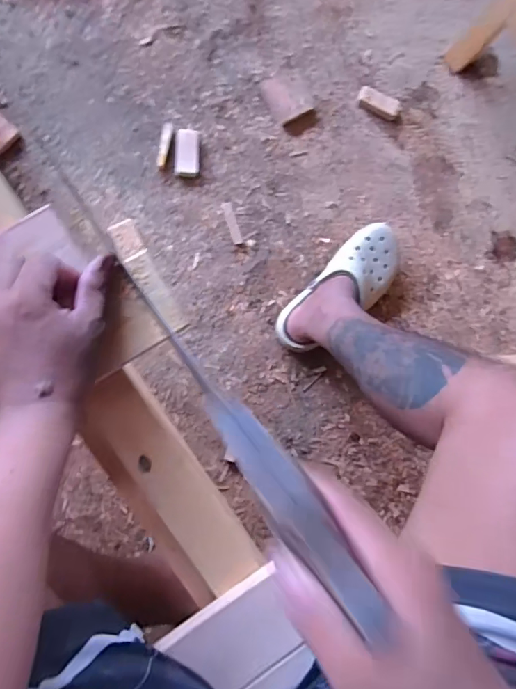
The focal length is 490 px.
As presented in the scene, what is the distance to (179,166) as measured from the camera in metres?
0.851

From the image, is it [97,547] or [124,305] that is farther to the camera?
[97,547]

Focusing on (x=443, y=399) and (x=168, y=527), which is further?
(x=443, y=399)

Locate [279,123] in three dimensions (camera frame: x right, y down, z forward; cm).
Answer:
(4.0, -40.3, 89.5)

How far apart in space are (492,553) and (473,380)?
0.524 feet

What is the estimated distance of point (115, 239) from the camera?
0.825 meters

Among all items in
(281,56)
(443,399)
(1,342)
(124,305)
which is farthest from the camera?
(281,56)

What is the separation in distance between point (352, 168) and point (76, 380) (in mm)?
732

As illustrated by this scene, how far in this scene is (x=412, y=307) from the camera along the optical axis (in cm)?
92.8

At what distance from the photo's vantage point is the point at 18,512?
30.0 cm

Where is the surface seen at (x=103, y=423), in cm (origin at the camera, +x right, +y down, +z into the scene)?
(-14.1, 7.2, 44.6)

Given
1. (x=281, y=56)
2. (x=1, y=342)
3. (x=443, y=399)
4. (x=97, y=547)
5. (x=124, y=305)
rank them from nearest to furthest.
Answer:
(x=1, y=342)
(x=124, y=305)
(x=443, y=399)
(x=97, y=547)
(x=281, y=56)

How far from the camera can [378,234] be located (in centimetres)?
84.7

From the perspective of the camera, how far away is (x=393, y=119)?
930 mm

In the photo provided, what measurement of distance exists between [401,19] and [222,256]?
1.957 ft

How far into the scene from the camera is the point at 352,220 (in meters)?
0.913

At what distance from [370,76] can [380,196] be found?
23.3 cm

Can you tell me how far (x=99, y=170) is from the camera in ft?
2.766

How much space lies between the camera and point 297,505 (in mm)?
258

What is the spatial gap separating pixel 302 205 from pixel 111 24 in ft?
1.510

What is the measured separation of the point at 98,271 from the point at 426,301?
0.704 metres

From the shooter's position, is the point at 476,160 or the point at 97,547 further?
the point at 476,160

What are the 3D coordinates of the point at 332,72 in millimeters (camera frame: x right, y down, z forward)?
(140, -508, 915)
